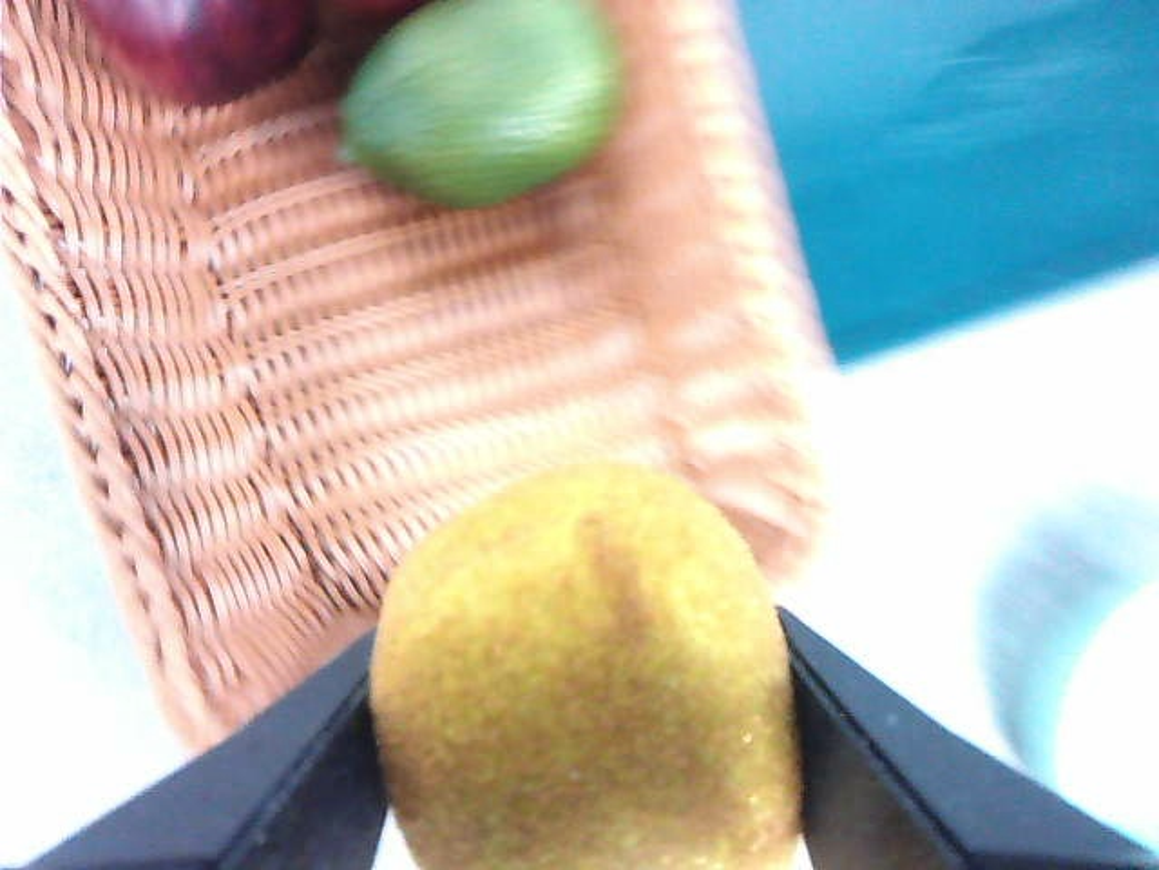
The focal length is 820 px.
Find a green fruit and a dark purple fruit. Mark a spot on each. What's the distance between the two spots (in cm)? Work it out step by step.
Green fruit: at (484, 98), depth ≈ 23.2 cm
Dark purple fruit: at (203, 53), depth ≈ 23.1 cm
Difference across the image ≈ 7.9 cm
Depth difference = 23.2 − 23.1 = 0.1 cm
Straight-line distance = √(difference across the image² + depth difference²) = √(7.9² + 0.1²) = 7.9 cm
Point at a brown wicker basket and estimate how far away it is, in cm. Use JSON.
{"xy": [303, 361], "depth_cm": 27.5}
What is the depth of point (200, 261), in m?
0.267
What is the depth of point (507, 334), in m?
0.284
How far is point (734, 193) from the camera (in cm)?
23.6
